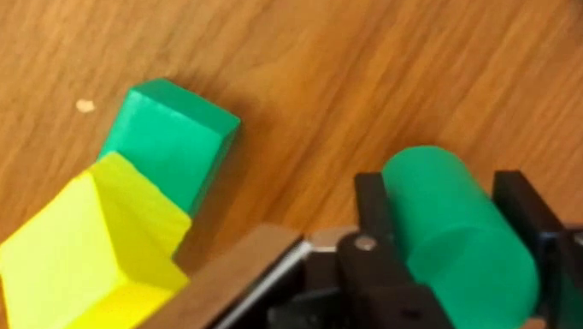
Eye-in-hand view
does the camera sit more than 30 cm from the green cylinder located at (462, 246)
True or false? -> false
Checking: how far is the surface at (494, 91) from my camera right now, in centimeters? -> 18.1 cm
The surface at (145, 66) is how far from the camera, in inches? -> 7.6 in
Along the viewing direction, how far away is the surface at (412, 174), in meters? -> 0.162 m
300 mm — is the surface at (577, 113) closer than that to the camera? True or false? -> true
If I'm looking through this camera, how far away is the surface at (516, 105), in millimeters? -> 181 mm
